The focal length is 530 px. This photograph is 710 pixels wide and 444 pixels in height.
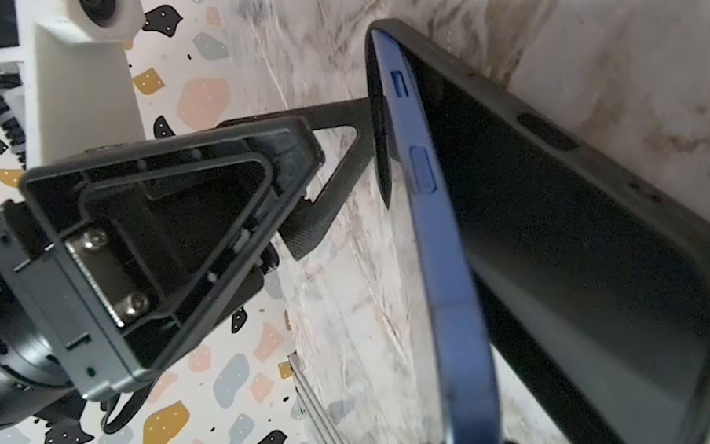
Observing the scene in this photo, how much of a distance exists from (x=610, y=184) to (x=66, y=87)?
186 millimetres

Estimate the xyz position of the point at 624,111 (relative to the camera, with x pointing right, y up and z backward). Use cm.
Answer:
(5.6, 2.1, -9.9)

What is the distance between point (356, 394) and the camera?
41.3 centimetres

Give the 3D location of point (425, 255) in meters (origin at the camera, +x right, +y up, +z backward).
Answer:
(0.012, -0.005, -0.086)

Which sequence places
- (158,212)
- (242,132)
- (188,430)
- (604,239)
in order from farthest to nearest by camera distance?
(188,430) > (158,212) > (242,132) > (604,239)

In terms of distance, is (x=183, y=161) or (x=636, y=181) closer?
(x=636, y=181)

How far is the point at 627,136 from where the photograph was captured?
10.0 centimetres

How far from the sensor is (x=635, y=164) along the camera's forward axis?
100mm

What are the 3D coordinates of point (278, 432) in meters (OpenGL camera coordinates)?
(-0.087, -0.250, -0.747)

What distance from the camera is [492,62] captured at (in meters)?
0.14

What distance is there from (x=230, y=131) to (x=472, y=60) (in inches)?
2.89

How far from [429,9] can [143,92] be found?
537 millimetres

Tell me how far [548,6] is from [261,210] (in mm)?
101

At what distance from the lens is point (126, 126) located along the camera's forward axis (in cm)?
22.6

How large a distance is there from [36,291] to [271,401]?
58.2cm

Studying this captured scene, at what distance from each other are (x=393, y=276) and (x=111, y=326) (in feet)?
0.41

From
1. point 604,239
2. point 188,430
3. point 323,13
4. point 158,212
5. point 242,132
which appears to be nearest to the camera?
point 604,239

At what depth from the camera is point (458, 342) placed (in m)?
0.07

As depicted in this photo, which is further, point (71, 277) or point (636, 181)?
point (71, 277)

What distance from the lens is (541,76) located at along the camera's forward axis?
12.1 centimetres

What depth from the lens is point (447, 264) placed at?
83 mm

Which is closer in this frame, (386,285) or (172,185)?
(172,185)

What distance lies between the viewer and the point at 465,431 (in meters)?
0.07
